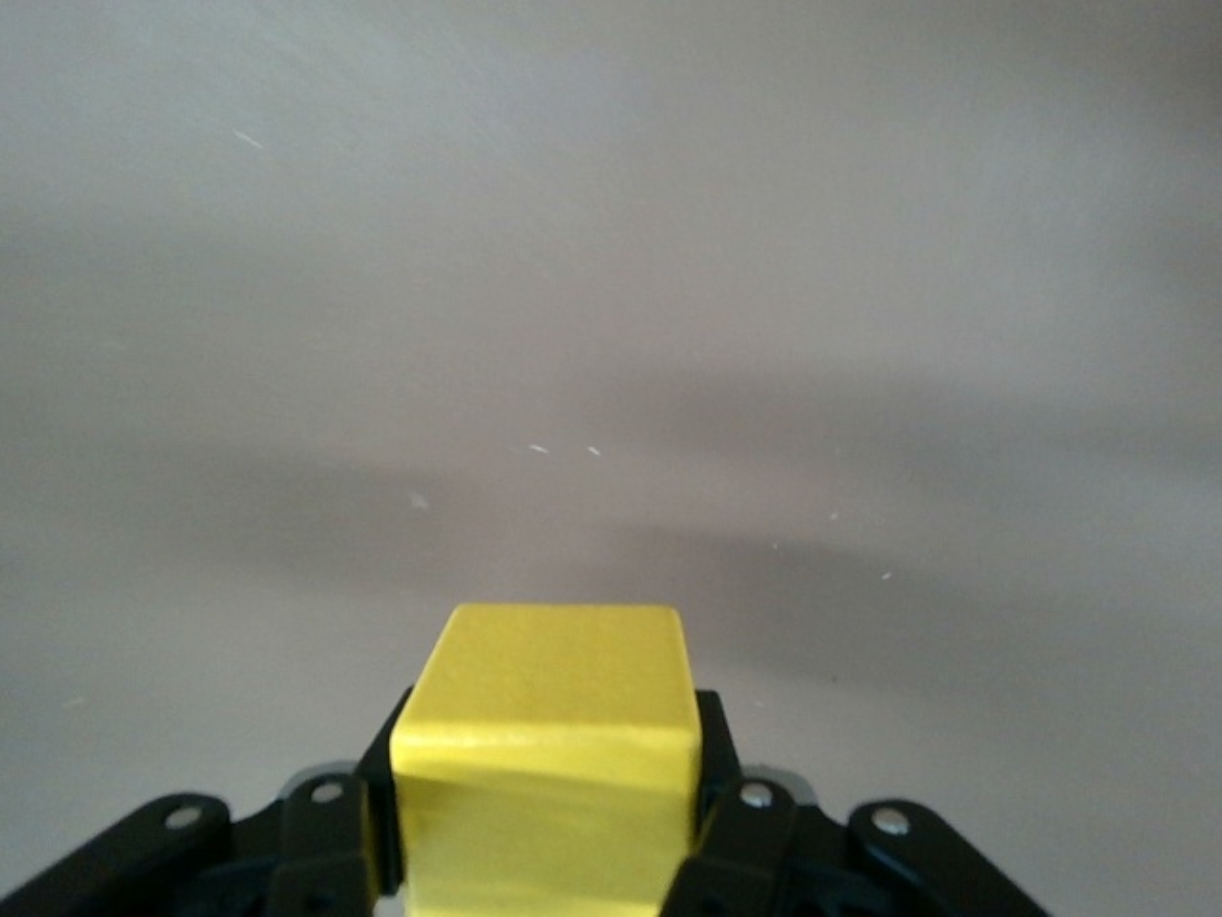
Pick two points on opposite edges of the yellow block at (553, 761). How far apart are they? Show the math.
True size: about 4.9 cm
Edge pixels: (392, 761), (697, 761)
Size in the image = 697 - 392 = 305 px
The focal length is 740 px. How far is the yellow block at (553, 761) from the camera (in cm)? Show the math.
Distance = focal length * true size / size in the image = 740 * 4.9 / 305 = 11.9 cm
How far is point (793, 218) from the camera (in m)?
0.27
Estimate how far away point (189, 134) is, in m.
0.26
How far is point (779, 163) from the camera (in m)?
0.26
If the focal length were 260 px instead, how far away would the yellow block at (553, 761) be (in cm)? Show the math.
Distance = focal length * true size / size in the image = 260 * 4.9 / 305 = 4.2 cm
